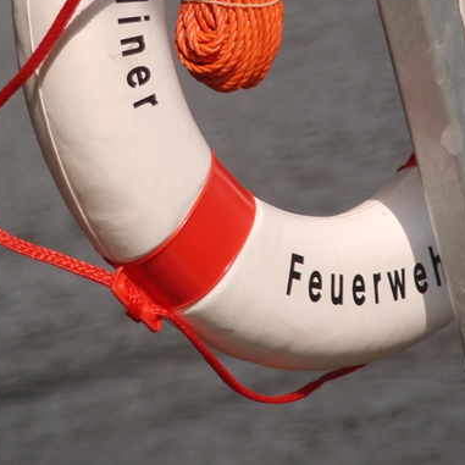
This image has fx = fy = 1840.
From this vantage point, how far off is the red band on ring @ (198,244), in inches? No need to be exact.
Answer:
Maybe 68 in.
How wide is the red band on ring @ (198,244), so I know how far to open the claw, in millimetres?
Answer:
About 61 mm.
